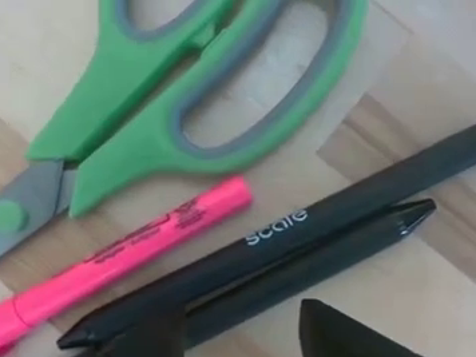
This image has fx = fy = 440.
Q: Seen from the wrist camera, if the arm fetches the pink highlighter at <80, 286> and brings it back to the gripper's starting point, is the trip back a move to the left? Format: JSON
A: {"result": "no"}
Q: To switch this shot from landscape to portrait, suppose you rotate it a quarter turn to the right, clockwise. Would the pink highlighter at <80, 286> then sit below or above the black pen at <309, 226>? Format: JSON
A: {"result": "above"}
Q: Keeping the black pen at <309, 226> visible while masking the green-handled scissors at <173, 90>, from which side of the image should a card slide in: left or right? Format: JSON
A: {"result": "left"}
Q: Which of the black pen at <309, 226> or the pink highlighter at <80, 286> sits with a smaller gap to the image's lower border? Format: JSON
A: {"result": "the pink highlighter"}
